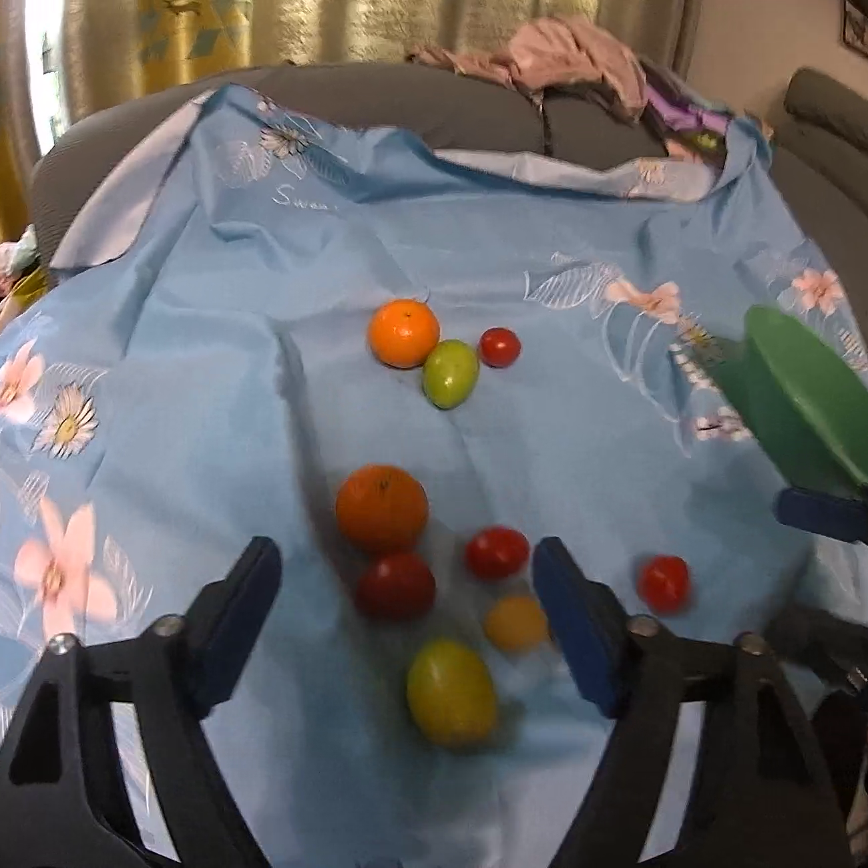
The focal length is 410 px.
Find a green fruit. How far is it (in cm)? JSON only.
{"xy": [451, 368], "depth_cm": 21.1}
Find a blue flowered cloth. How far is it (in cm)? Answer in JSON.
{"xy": [191, 399], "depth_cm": 19.9}
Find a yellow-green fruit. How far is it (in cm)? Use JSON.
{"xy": [451, 685], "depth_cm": 11.6}
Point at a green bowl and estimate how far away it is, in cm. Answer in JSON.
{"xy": [762, 372], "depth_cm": 17.4}
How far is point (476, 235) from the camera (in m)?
0.387
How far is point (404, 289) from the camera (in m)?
0.268
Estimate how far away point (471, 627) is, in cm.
15.6
